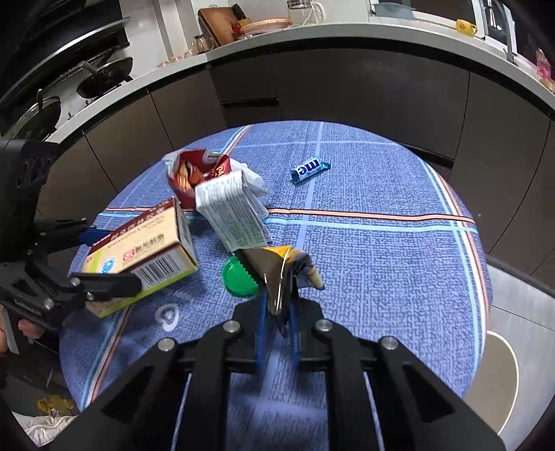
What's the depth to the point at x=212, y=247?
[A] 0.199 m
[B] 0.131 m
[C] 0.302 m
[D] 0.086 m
[A]
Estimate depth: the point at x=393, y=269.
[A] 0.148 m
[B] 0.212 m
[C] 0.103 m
[A]
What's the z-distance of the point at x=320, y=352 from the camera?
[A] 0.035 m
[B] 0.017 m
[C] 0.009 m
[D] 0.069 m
[D]
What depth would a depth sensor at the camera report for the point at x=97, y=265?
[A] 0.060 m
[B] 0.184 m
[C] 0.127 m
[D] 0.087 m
[C]
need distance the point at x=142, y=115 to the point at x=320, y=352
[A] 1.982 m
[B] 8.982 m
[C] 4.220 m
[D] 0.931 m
[D]
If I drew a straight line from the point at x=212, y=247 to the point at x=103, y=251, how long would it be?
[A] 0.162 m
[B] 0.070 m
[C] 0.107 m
[C]
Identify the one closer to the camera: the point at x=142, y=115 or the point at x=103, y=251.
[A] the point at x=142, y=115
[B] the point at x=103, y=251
[B]
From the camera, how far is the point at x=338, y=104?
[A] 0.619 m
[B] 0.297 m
[A]
